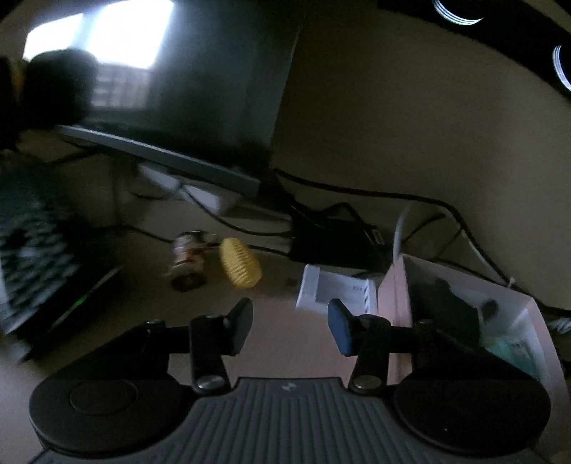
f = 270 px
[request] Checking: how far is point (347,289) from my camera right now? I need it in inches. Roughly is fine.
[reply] 10 in from the camera.
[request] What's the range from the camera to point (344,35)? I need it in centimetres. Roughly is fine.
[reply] About 23 cm.
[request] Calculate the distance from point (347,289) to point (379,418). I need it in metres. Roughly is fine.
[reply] approx 0.21 m
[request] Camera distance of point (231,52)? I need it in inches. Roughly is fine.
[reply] 7 in.
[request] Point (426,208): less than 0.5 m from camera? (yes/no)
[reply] Yes.
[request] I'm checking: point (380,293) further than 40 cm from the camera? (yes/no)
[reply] No.
